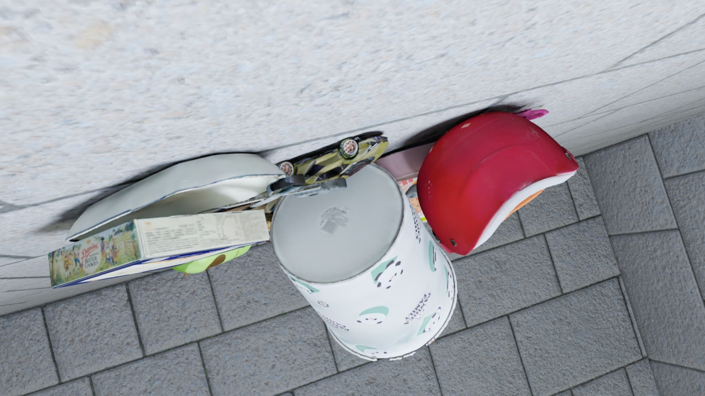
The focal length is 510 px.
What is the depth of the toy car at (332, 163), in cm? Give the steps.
Edges: (287, 176), (387, 140)
Real size parallel to the image plane ≈ 13.1 cm
Size in the image = √((387 − 287)² + (176 − 140)²) = 106 px
Distance = focal length × real size ÷ size in the image = 510 × 13.1 ÷ 106 = 63.0 cm
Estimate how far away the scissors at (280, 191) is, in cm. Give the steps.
Edges: (199, 212), (345, 178)
Real size parallel to the image plane ≈ 17.3 cm
Size in the image = √((345 − 199)² + (212 − 178)²) = 150 px
Distance = focal length × real size ÷ size in the image = 510 × 17.3 ÷ 150 = 58.8 cm
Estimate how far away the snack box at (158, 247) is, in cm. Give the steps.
Edges: (49, 263), (267, 224)
Real size parallel to the image plane ≈ 26.2 cm
Size in the image = √((267 − 49)² + (263 − 224)²) = 221 px
Distance = focal length × real size ÷ size in the image = 510 × 26.2 ÷ 221 = 60.5 cm
